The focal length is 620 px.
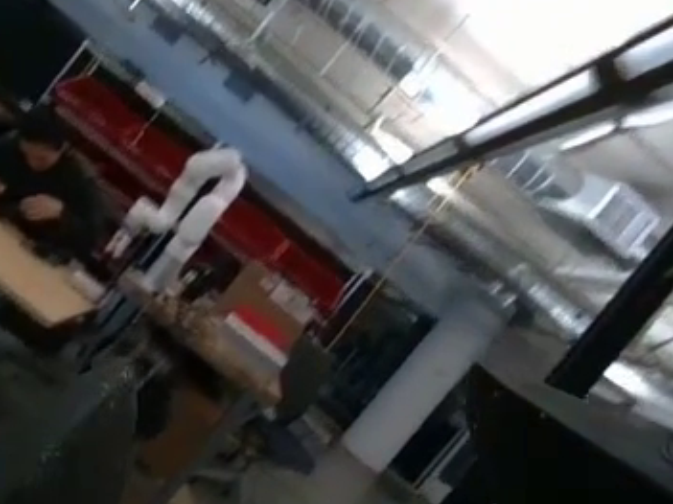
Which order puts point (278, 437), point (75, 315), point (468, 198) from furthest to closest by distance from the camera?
point (468, 198) → point (278, 437) → point (75, 315)

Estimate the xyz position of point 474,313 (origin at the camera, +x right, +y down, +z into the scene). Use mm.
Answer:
(1197, 551, 5673)

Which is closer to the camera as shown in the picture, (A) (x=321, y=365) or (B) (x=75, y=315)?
(B) (x=75, y=315)

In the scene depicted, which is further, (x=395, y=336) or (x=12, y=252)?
(x=395, y=336)

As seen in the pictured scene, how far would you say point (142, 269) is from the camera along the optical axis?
2.468 m

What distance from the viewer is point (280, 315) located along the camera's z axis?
308.9 cm

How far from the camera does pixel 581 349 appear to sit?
2.433 ft

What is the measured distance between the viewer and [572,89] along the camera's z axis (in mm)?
2155

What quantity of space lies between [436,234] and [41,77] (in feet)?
11.087

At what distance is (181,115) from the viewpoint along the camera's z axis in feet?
15.184

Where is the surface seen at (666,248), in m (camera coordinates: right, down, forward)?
(0.364, -0.003, 0.743)

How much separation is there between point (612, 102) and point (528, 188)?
242.3 cm

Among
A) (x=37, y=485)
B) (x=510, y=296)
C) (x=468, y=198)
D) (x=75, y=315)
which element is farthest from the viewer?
(x=510, y=296)

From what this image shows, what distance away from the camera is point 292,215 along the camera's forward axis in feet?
16.536

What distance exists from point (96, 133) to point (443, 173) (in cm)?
249.2

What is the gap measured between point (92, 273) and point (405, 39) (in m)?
2.554

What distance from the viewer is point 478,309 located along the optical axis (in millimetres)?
5672

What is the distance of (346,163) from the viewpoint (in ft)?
16.911

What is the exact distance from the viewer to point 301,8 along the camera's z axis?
4707 mm

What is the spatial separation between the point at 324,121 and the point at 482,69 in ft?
4.010

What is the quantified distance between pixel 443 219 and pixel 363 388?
1584mm

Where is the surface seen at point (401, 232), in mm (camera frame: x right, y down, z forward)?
(523, -153, 5327)
